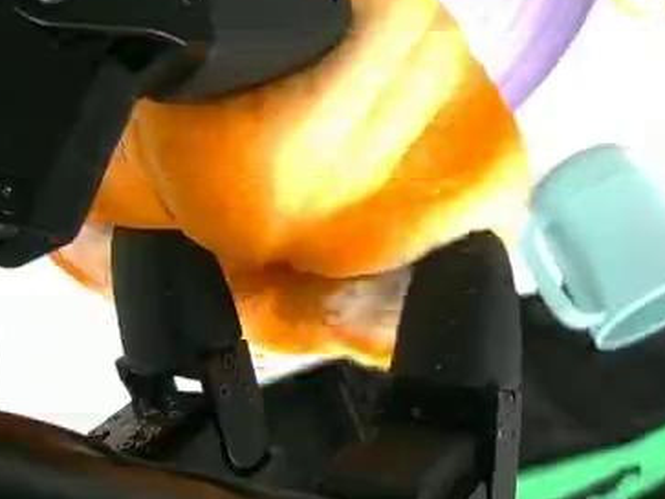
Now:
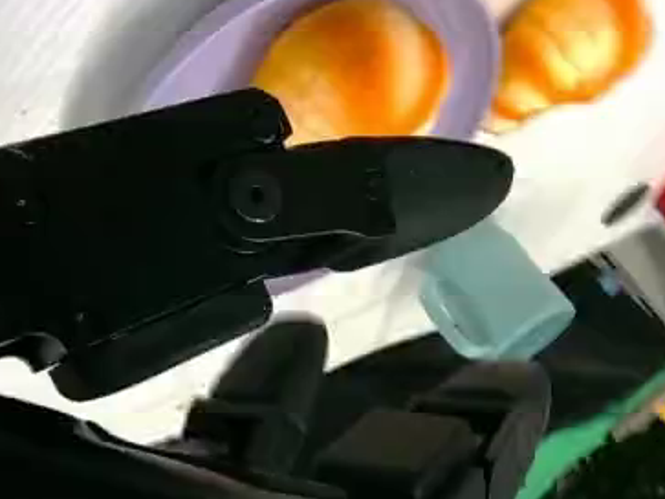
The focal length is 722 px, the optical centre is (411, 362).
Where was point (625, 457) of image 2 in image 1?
out of view
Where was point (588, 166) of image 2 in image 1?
out of view
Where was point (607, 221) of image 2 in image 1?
out of view
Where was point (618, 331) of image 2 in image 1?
out of view
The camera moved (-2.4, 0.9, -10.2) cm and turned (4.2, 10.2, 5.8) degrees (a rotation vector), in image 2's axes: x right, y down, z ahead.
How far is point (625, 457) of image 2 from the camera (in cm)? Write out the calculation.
Same point in image 1: out of view, so can't triangulate
Depth by eye ~ 370.9 cm
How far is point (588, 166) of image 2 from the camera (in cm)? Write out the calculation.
Same point in image 1: out of view, so can't triangulate
Depth by eye ~ 58.9 cm
